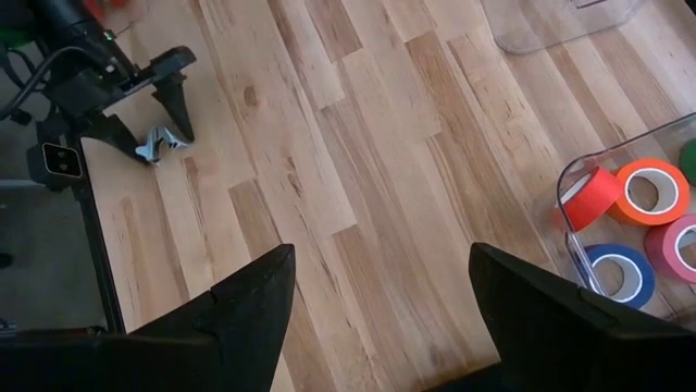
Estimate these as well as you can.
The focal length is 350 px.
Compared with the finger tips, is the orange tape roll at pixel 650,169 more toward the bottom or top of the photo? top
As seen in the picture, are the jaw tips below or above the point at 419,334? above
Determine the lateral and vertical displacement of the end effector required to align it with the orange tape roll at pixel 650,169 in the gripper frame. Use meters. 0.263m right and 0.034m down
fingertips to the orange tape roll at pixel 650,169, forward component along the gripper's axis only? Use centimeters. 21.4cm
